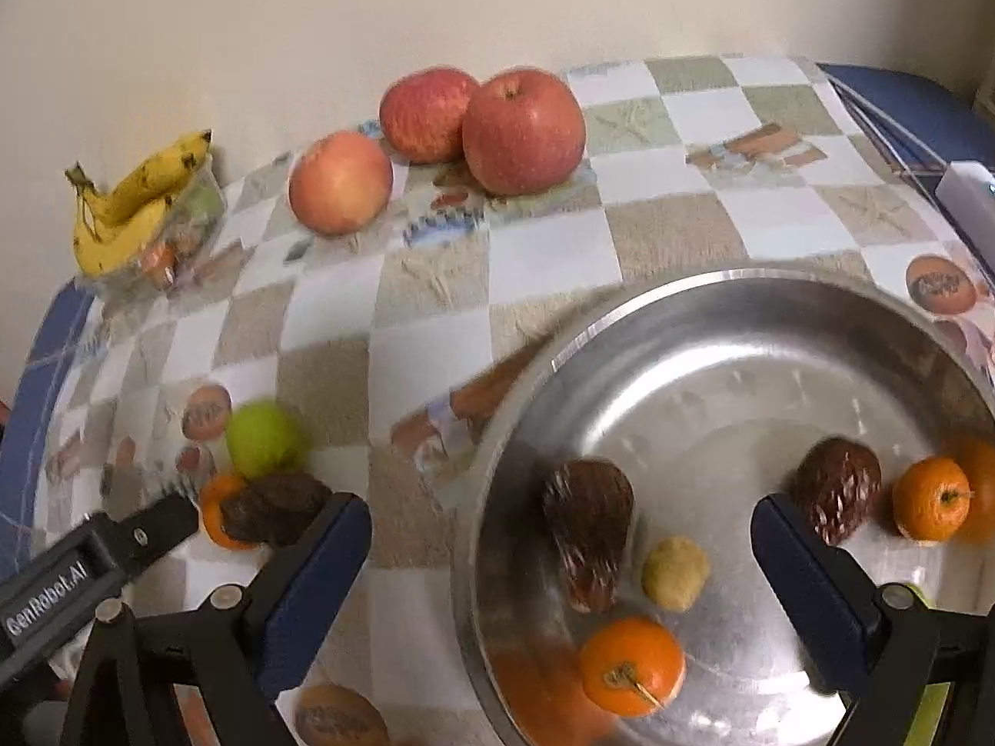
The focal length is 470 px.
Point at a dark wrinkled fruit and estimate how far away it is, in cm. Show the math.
Location: (587, 497)
Endpoints: (552, 536), (627, 536)
Span in pixels = 627 − 552 = 75 px
Real span ≈ 2.6 cm
Depth = focal length × real span / span in pixels = 470 × 2.6 / 75 = 16.3 cm
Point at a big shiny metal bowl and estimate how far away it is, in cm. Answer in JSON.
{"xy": [703, 382], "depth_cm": 19.5}
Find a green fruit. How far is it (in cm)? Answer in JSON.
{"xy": [267, 441], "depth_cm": 18.4}
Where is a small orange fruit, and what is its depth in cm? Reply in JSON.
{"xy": [630, 661], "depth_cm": 12.6}
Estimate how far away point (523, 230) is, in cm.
25.6
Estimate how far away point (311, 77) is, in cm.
31.8
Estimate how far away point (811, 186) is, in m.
0.245
